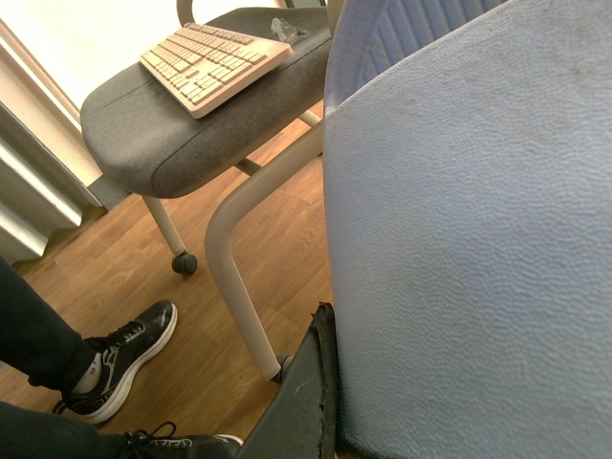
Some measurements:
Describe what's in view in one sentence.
A tilted view of a light-coloured keyboard lying on a grey padded chair over a wood-look floor, with a person's black shoes at lower left and a large pale blue textured surface filling the right side.
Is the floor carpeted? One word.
No
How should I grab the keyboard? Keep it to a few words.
Grip opposite edges, avoid pressing keys.
Based on this photo, what's the distance between the chair seat at <144, 133> and the spot at <159, 179>?
~7.6 cm
